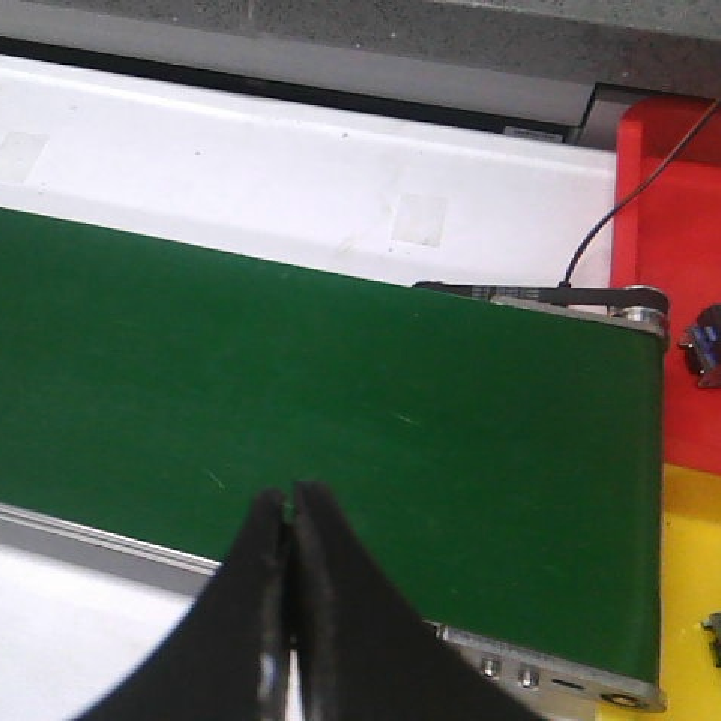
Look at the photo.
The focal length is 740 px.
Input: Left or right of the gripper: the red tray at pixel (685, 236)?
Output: right
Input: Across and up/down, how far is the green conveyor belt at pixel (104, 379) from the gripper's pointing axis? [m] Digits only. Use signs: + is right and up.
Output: (-0.086, -0.061)
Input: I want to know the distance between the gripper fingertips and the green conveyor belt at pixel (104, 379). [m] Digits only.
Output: 0.232
